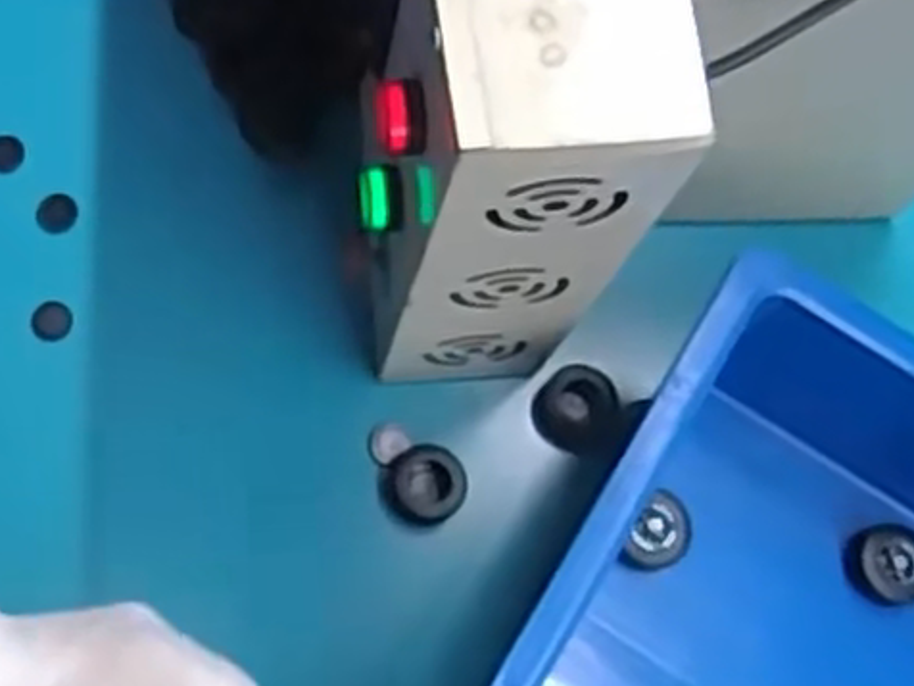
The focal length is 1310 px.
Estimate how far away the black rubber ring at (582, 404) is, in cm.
67.4
